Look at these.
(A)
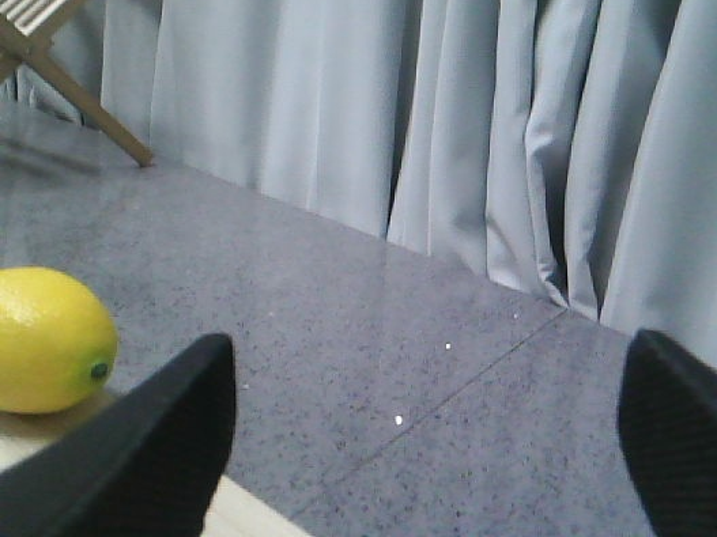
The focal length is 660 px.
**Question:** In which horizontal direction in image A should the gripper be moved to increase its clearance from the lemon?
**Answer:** Right.

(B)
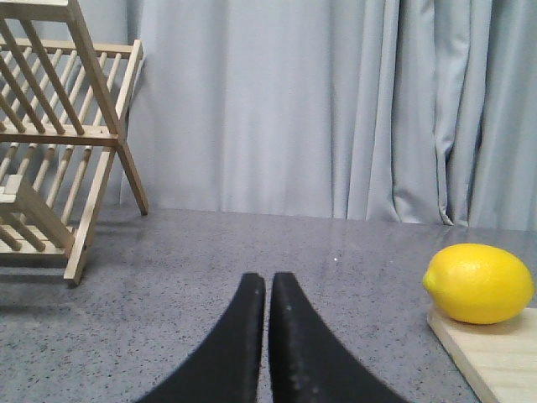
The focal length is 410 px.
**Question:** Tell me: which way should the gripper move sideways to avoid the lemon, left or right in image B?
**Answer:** Left.

